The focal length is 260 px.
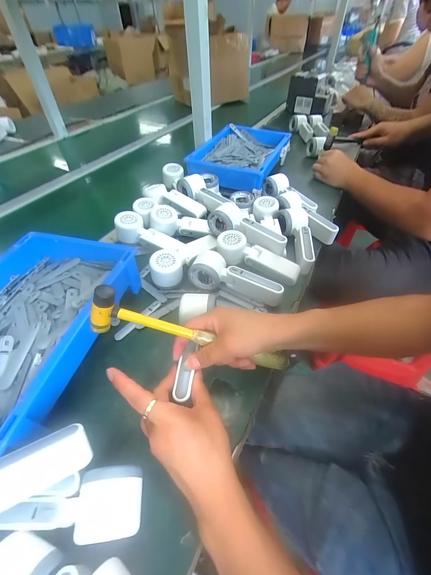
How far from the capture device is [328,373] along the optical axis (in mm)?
473

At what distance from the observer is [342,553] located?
32.0cm

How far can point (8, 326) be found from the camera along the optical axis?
0.364 meters

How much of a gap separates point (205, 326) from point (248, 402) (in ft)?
0.392

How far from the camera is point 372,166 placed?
3.948ft

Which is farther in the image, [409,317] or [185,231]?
[185,231]

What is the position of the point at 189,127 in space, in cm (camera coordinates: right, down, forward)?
(-13.3, -81.2, 130.2)

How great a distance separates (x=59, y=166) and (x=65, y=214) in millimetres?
294

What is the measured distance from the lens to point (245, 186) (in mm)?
645

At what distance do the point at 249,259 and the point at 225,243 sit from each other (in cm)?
5.5

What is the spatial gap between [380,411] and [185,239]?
18.86 inches

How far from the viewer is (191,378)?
0.323 meters

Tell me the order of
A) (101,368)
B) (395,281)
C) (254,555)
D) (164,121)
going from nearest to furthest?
(254,555) → (101,368) → (395,281) → (164,121)

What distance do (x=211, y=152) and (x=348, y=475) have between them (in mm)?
776

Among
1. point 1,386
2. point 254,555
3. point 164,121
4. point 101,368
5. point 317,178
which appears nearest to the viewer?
point 254,555

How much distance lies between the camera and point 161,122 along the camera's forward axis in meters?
1.672

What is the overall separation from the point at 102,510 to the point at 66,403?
13.8 centimetres

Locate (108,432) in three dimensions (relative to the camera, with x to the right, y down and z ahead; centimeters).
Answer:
(-13.4, 18.2, 32.2)

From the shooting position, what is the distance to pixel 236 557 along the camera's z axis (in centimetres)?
22.7

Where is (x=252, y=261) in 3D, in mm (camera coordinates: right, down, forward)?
(69, -48, 476)

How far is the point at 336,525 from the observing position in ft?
1.098

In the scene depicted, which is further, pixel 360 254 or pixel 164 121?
pixel 164 121
